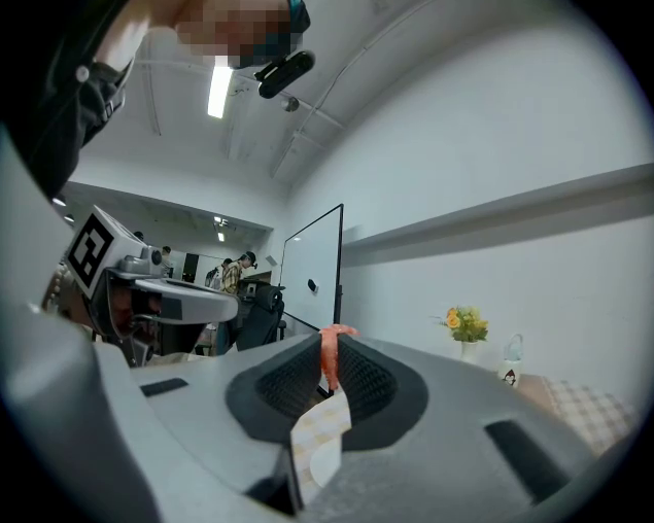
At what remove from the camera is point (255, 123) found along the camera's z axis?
1664 mm

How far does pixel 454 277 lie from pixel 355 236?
0.697m

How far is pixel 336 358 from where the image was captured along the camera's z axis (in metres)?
0.099

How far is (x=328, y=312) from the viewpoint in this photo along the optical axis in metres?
0.991

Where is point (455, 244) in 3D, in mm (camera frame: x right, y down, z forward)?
(673, -86, 670)

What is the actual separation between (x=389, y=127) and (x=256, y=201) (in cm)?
242.1

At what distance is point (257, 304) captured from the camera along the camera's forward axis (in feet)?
3.509

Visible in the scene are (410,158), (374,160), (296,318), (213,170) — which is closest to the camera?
(410,158)

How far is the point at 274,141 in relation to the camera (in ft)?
6.709

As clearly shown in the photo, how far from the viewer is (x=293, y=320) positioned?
2.153 metres

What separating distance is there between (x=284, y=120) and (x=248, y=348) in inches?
102.74

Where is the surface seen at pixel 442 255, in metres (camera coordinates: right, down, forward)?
(0.626, -0.028, 0.729)

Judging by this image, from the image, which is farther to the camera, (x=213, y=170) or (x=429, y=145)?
(x=213, y=170)

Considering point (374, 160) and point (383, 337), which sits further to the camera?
point (374, 160)

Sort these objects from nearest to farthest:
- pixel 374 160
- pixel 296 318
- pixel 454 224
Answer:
1. pixel 454 224
2. pixel 374 160
3. pixel 296 318

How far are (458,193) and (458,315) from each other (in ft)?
1.830

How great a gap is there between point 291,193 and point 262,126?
1.268m

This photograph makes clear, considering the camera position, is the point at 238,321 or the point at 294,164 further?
the point at 294,164

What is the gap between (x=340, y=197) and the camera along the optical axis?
1381mm

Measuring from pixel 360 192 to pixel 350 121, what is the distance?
1167 millimetres

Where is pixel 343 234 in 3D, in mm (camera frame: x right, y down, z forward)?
(135, -225, 1258)

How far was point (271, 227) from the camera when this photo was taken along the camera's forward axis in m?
2.712

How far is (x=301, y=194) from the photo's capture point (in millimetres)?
2317
